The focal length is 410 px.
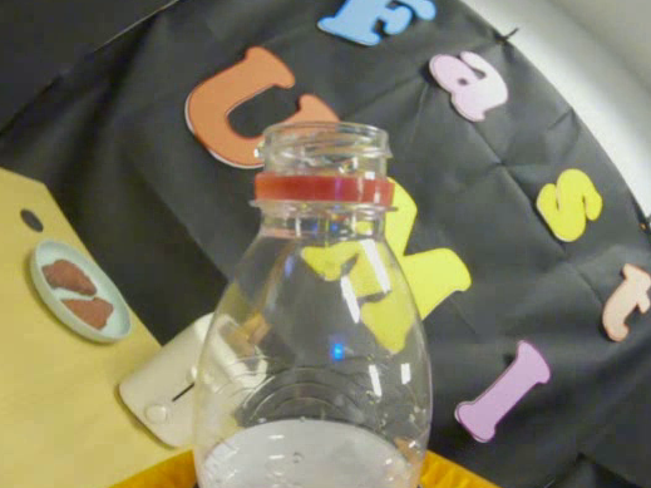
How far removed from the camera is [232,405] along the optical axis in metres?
0.084

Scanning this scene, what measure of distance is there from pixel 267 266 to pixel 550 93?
1.360m

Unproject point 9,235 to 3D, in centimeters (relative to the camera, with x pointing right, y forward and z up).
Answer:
(-51.0, 52.5, 3.4)

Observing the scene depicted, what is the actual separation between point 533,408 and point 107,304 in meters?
1.000

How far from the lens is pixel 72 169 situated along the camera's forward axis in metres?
0.780

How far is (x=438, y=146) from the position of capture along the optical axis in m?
0.953

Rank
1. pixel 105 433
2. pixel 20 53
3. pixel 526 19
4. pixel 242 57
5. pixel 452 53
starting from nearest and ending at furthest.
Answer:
pixel 105 433, pixel 20 53, pixel 242 57, pixel 452 53, pixel 526 19

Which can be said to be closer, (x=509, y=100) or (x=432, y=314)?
(x=432, y=314)

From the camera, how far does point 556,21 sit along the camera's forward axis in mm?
1201

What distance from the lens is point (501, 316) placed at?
898 mm

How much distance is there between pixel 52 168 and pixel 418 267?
0.865 meters

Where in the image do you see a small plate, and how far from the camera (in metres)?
[80, 292], 0.545 metres

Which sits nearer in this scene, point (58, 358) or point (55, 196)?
point (58, 358)

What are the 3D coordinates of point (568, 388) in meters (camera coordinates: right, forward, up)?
(0.664, 0.901, -0.420)

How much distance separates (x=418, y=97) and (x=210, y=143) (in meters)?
0.531

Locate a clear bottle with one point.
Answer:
(311, 363)

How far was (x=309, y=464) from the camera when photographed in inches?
3.12

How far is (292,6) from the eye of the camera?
95.1cm

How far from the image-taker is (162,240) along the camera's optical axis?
2.559ft
